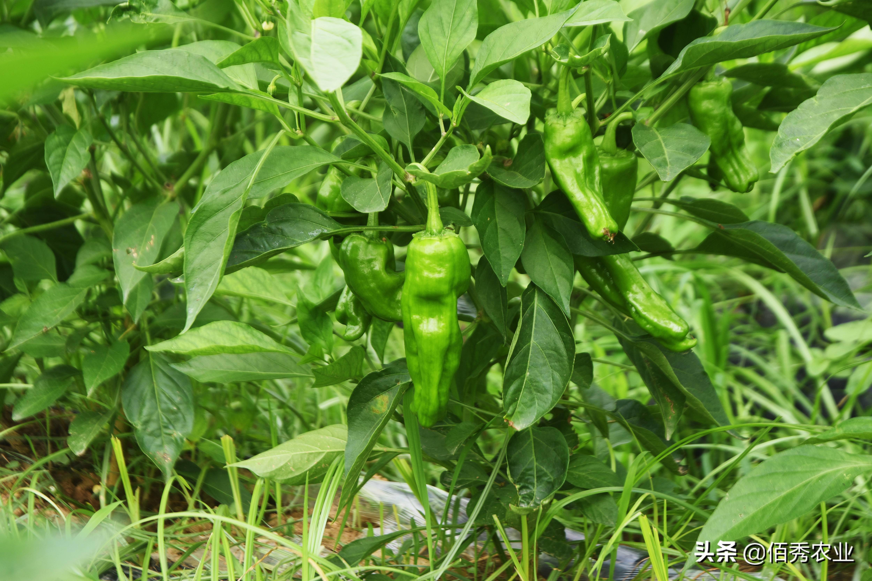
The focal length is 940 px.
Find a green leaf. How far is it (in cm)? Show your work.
Location: (228, 212)
Endpoints: (185, 328), (298, 145)
Apparent size = √((298 - 185)² + (328 - 145)²) = 215 px
Real size ≈ 12.6 cm
Distance from the camera = focal length · real size / apparent size = 940 · 12.6 / 215 = 55.1 cm
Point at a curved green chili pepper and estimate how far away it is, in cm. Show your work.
Location: (433, 312)
Endpoints: (428, 424), (433, 186)
Apparent size = √((433 - 428)² + (424 - 186)²) = 238 px
Real size ≈ 14.7 cm
Distance from the camera = focal length · real size / apparent size = 940 · 14.7 / 238 = 58.1 cm
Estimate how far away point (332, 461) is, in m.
0.68
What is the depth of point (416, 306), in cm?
57.8
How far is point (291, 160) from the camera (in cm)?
56.3
